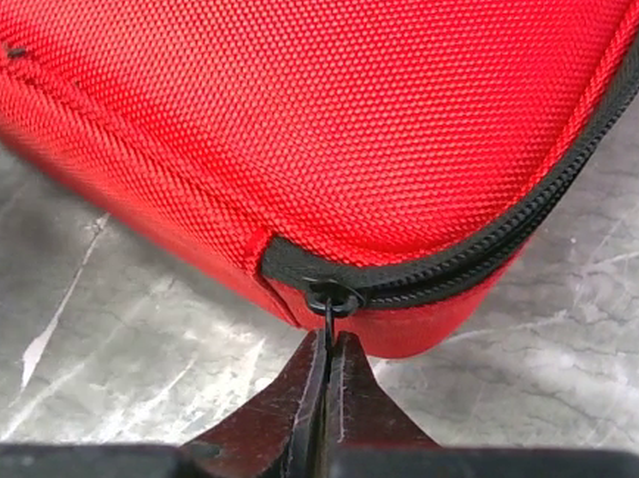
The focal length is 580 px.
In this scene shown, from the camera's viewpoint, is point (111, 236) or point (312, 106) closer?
point (312, 106)

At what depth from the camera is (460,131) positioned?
12.6 centimetres

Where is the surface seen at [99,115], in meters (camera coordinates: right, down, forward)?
(-0.051, -0.028, 0.139)

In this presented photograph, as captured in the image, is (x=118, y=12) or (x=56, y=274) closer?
(x=118, y=12)

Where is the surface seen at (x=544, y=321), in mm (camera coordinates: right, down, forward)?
(80, 29, 200)

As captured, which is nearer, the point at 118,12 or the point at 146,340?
the point at 118,12

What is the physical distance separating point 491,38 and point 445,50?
11 mm

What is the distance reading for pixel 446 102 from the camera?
0.128 meters

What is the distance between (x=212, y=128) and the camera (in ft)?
0.435

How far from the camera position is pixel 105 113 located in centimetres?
13.8

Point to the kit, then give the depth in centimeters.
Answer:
[314,87], 13.2 centimeters

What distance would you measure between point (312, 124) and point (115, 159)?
0.046 meters

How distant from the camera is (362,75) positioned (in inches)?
5.17

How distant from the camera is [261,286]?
132 mm

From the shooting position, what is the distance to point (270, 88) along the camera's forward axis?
0.437ft

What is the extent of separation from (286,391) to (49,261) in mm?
161

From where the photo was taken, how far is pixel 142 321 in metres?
0.216
